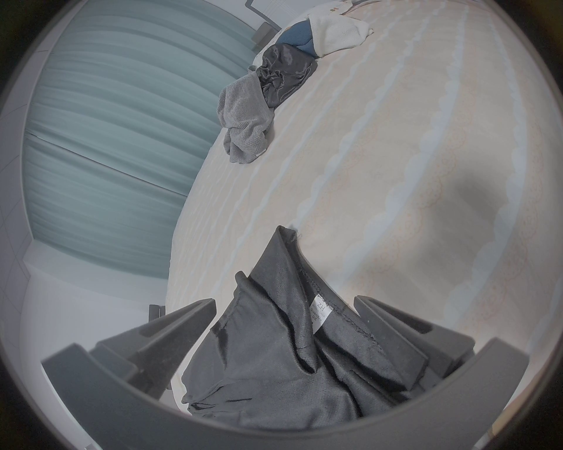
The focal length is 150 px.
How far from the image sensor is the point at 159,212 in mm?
1387

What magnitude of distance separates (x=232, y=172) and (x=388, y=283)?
0.403 meters

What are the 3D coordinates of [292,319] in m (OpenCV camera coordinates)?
(0.010, 0.087, 0.126)

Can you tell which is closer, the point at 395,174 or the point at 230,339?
the point at 395,174

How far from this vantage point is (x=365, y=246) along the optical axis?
107mm

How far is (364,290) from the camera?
9.9 cm

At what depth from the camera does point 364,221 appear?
113mm

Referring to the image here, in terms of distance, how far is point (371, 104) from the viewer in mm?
128

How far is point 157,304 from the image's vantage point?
5.587 ft

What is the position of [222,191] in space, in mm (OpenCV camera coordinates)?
(-162, -92, 397)

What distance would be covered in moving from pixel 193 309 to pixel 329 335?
103mm

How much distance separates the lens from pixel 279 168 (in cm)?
22.1

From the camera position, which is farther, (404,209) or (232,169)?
(232,169)

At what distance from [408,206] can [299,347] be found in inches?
5.51

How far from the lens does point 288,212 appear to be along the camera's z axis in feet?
0.592

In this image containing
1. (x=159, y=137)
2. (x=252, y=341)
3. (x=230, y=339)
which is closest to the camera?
(x=252, y=341)

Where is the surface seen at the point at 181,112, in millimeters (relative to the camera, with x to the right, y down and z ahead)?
(-841, -946, 940)

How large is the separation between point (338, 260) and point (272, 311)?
0.273 feet

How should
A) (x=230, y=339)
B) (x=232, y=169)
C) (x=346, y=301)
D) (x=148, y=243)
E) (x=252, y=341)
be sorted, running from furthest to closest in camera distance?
(x=148, y=243) > (x=232, y=169) > (x=230, y=339) > (x=252, y=341) > (x=346, y=301)

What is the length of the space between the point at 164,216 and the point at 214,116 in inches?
45.84

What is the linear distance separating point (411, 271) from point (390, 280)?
0.051 feet

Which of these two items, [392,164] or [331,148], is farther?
[331,148]

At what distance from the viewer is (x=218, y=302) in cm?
25.3
